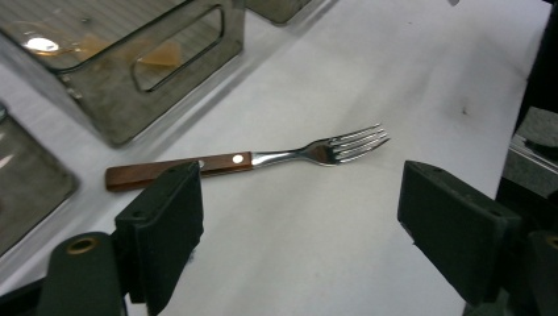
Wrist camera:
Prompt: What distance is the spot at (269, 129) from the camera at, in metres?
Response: 0.231m

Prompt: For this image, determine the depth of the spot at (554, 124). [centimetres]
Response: 112.1cm

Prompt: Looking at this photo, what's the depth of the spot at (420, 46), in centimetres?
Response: 30.8cm

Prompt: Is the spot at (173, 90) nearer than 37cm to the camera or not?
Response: yes

